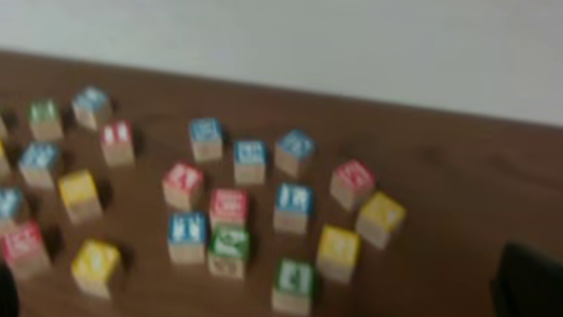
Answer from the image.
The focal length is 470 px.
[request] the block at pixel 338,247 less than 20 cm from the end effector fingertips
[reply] no
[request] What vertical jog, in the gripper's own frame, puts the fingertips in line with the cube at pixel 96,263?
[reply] down by 19.4 cm
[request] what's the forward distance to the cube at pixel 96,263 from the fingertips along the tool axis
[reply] 22.8 cm
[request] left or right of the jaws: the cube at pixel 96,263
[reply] left
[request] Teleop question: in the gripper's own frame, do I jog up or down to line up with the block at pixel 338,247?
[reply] down
